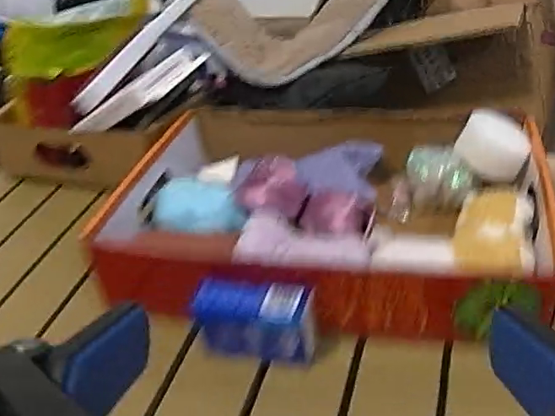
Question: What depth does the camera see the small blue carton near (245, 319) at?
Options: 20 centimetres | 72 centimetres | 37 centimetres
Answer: 37 centimetres

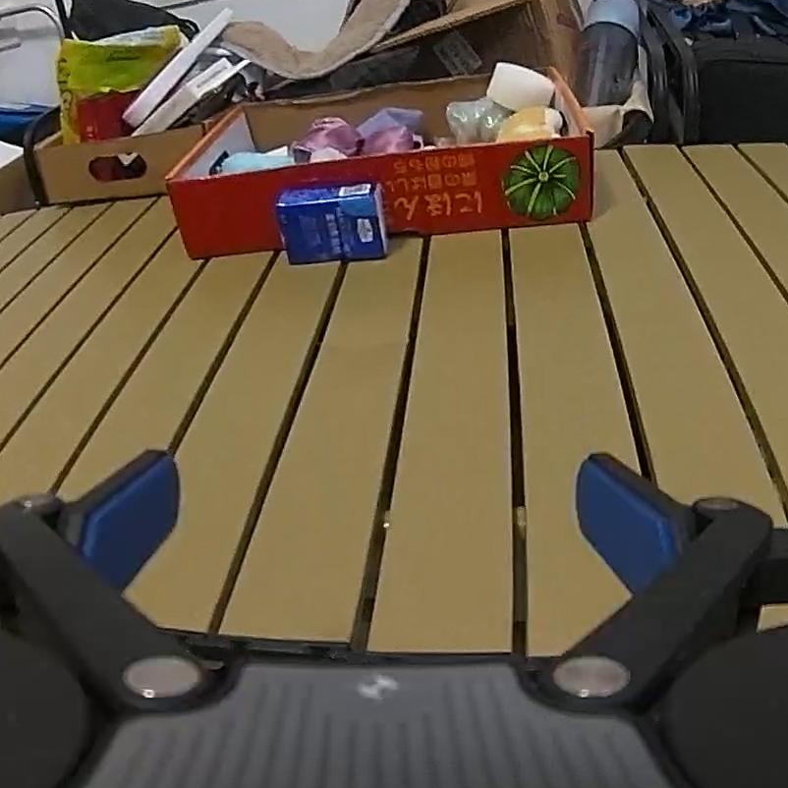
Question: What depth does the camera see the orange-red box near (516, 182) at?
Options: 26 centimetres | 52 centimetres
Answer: 52 centimetres

